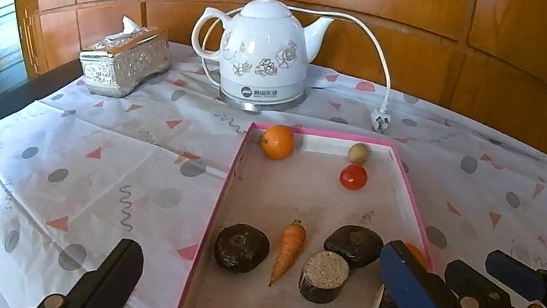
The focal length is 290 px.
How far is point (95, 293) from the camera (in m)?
0.068
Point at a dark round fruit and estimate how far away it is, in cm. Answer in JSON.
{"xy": [241, 247], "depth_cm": 21.2}
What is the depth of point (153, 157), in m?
0.342
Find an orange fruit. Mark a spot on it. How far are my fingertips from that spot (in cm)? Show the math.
Where the fingertips would meet: pixel (259, 230), depth ≈ 13.1 cm
Orange fruit: pixel (277, 142), depth ≈ 32.5 cm
Ahead = object depth - fingertip depth = 32.5 - 13.1 = 19.4 cm
Right of the fingertips ≈ 2.0 cm
Down from the fingertips ≈ -5.1 cm
Total distance = √(ahead² + right² + down²) = √(19.4² + 2.0² + (-5.1)²) = 20.2 cm
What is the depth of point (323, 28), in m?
0.418
